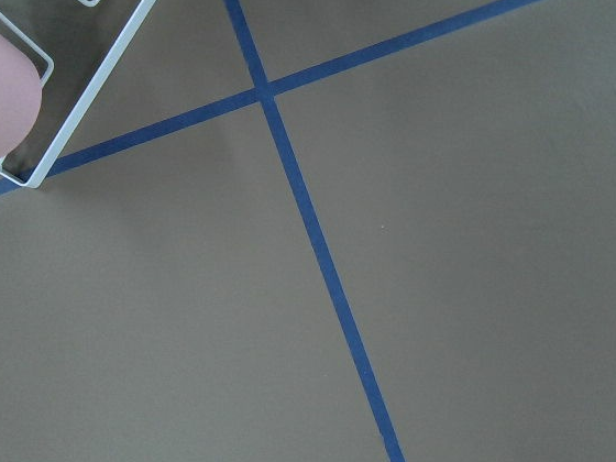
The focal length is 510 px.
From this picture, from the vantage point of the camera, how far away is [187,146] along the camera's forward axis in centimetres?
35.2

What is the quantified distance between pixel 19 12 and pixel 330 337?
307mm

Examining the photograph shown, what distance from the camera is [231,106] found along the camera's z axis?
0.353 meters

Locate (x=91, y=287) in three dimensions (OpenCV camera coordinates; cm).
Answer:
(-14.8, 3.9, 34.9)

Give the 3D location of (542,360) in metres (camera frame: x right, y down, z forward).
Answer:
(0.164, 0.090, 0.356)

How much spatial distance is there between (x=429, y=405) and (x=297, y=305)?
11.6cm

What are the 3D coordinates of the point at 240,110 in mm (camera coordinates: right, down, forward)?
(-46, -83, 353)

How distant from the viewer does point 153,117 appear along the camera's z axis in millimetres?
351

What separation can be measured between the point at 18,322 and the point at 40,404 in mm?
58

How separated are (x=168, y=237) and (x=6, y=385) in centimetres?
15.2

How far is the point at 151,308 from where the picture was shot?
350 millimetres

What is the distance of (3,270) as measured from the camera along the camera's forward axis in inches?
13.67

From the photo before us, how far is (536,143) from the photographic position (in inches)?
14.10

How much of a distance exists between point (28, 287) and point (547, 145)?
371mm

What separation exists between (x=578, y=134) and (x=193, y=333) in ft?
0.985

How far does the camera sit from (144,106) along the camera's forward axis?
1.153ft

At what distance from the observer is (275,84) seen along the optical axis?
35.4 cm

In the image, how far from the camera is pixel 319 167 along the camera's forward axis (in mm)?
354
